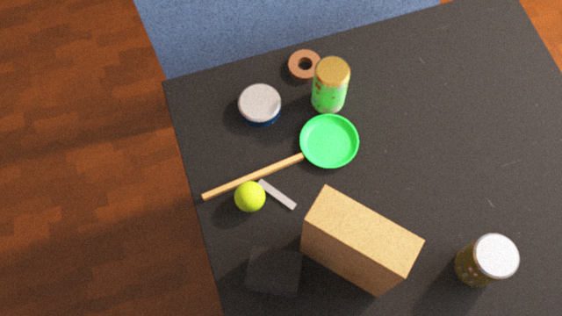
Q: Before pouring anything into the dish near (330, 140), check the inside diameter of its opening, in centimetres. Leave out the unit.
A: 11.0
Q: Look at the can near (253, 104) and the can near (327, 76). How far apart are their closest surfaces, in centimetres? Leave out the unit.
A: 6.4
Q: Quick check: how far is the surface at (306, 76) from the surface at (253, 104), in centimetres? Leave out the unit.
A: 12.8
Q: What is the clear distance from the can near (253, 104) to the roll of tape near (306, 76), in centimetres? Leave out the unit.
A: 5.7
